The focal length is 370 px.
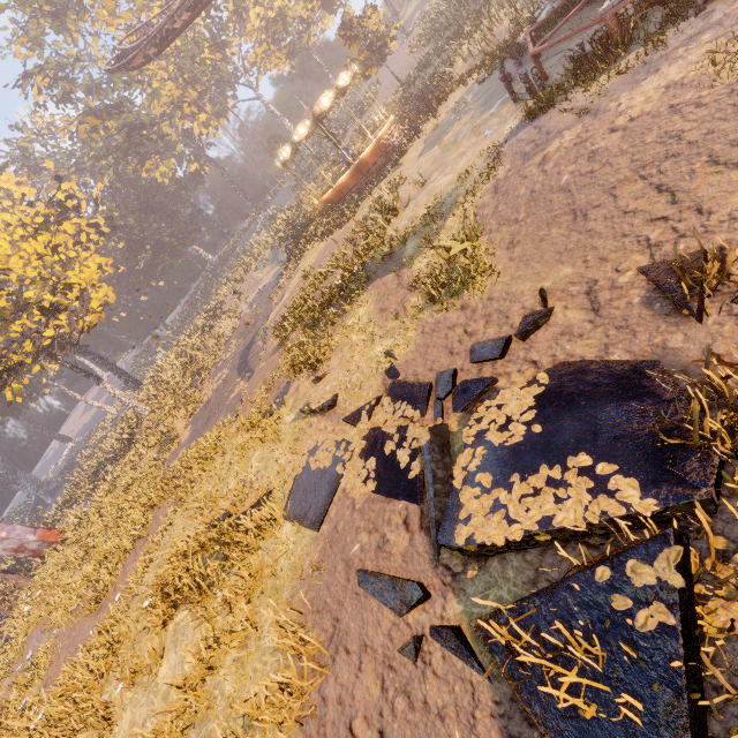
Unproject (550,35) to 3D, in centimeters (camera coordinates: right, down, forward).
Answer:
(504, -927, 1025)

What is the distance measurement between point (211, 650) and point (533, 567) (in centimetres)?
560

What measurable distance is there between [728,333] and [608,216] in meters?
2.90

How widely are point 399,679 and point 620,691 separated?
6.86 feet

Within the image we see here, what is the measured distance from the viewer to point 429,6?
43.1 m

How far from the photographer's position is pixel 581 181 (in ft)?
20.3

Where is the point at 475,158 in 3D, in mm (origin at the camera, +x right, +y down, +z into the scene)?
(3130, -6175, 10828)

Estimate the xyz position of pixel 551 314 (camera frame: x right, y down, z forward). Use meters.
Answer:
(2.49, -0.75, 5.02)

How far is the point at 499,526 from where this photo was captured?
3.46 m

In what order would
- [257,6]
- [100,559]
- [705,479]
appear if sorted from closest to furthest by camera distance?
[705,479], [100,559], [257,6]

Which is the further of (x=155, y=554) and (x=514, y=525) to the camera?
(x=155, y=554)

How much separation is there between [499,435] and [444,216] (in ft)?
24.2

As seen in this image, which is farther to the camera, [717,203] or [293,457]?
[293,457]

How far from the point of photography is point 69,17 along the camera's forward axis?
43.3 m

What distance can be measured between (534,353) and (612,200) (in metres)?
2.83

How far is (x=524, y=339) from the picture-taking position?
5.14 m

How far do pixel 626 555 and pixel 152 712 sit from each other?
725 centimetres

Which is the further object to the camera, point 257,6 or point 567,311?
point 257,6

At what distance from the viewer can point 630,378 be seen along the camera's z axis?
146 inches

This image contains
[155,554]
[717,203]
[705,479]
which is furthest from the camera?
[155,554]

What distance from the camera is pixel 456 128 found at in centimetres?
1540

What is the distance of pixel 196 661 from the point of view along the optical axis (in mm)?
5801

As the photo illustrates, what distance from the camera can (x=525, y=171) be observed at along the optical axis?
25.4 ft
